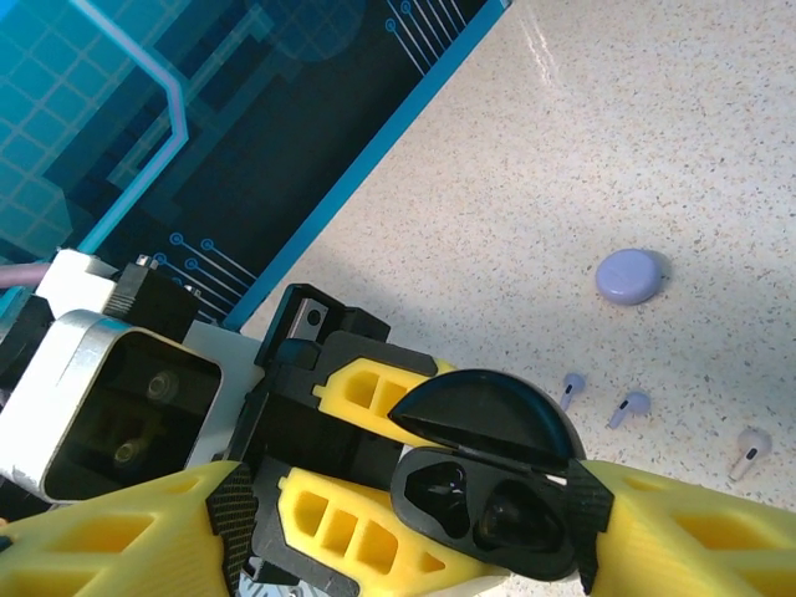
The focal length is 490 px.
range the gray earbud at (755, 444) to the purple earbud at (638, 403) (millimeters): 70
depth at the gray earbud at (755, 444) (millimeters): 299
